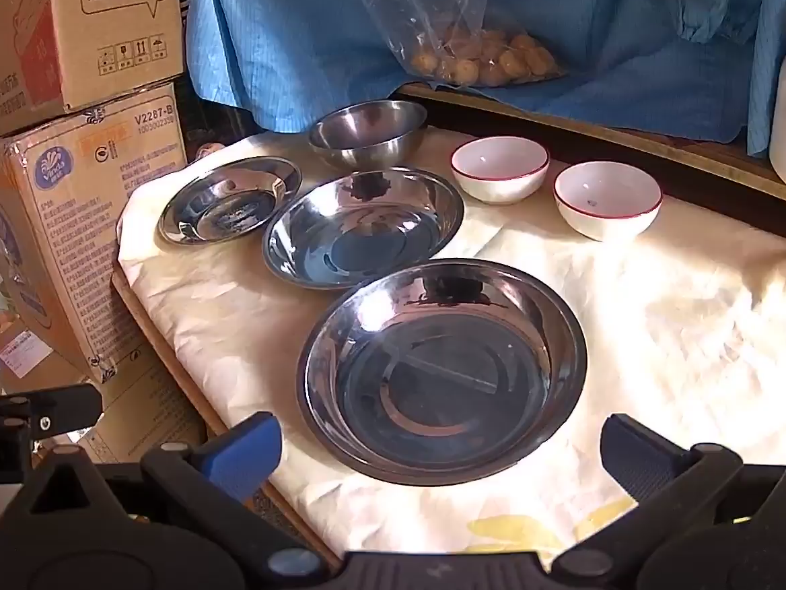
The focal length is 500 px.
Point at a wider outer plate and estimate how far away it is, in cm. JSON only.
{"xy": [358, 228], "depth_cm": 42.6}
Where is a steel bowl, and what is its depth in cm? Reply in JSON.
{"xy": [436, 374], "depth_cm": 29.8}
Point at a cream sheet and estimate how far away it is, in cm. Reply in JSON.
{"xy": [750, 341], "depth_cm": 28.3}
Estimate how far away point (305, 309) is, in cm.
36.6
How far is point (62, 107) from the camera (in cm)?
35.4
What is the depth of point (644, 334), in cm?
30.4
